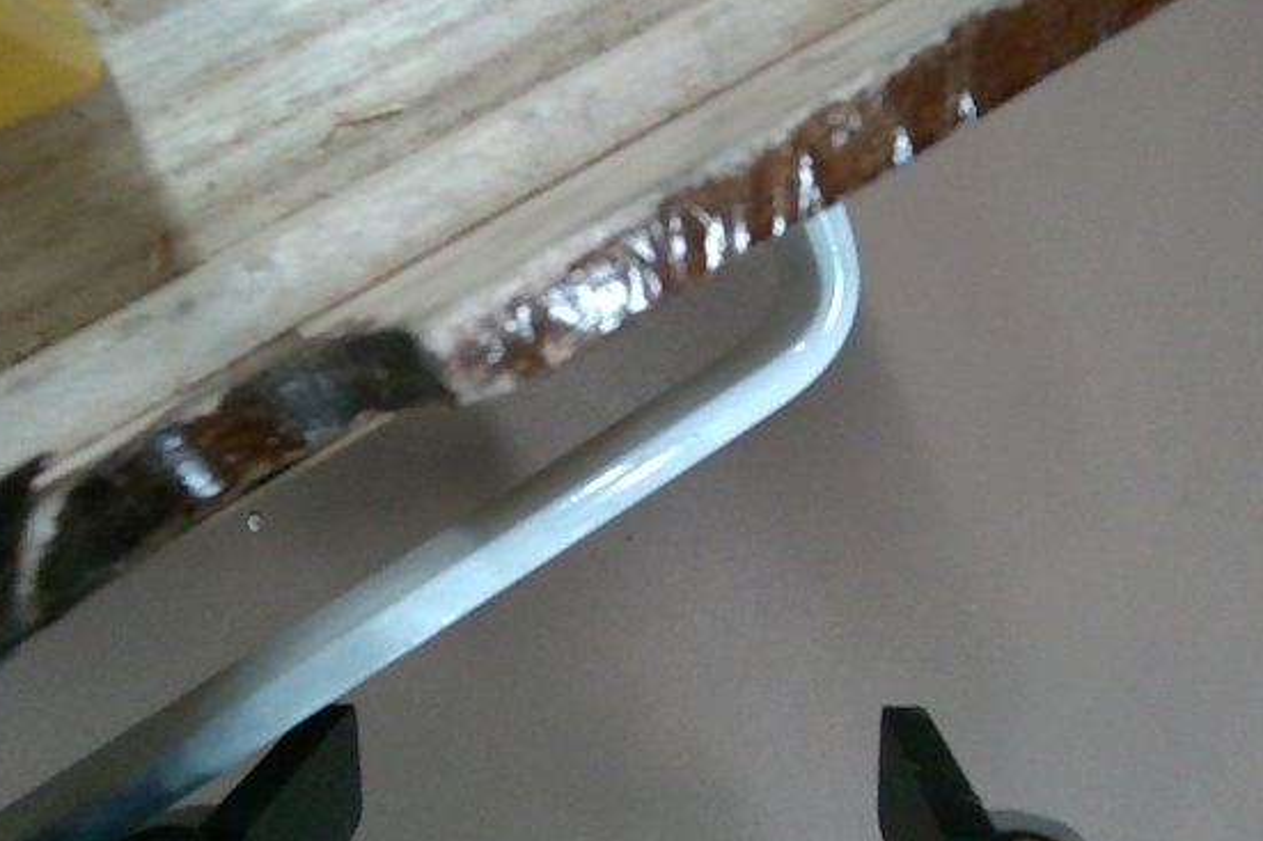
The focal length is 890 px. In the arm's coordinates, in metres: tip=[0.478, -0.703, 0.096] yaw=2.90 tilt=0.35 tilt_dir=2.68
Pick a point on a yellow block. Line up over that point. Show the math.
Yellow block: at (10, 53)
Spot straight below the gripper: (509, 587)
Offset right in the image ~ -0.076 m
Offset up in the image ~ 0.118 m
Image right, in the arm's axes = (cos(yaw), sin(yaw)) = (cos(2.90), sin(2.90)) = (-0.971, 0.239)
Image up, in the arm's axes = (-sin(yaw), cos(yaw)) = (-0.239, -0.971)
Move = offset right * image right + offset up * image up = -0.076 * (-0.971, 0.239) + 0.118 * (-0.239, -0.971) = (0.046, -0.133) m
Target = tip + move = (0.478, -0.703) + (0.046, -0.133) = (0.524, -0.836) m
Distance to move = sqrt(0.046**2 + (-0.133)**2) = 0.141 m
Lined up to begin with (within 0.02 m)? 0.141 >= 0.02, so no
